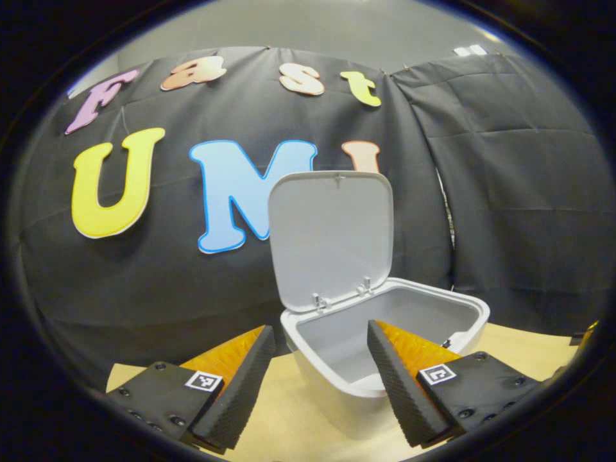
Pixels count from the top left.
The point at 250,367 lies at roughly 80 millimetres from the camera.
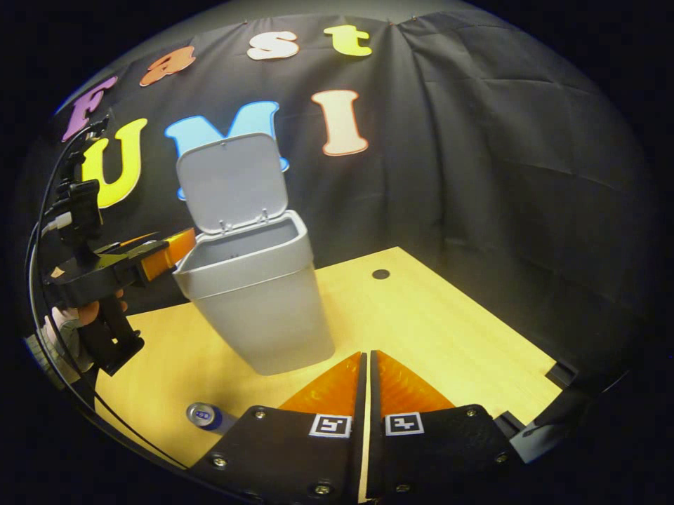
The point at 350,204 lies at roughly 775 millimetres from the camera.
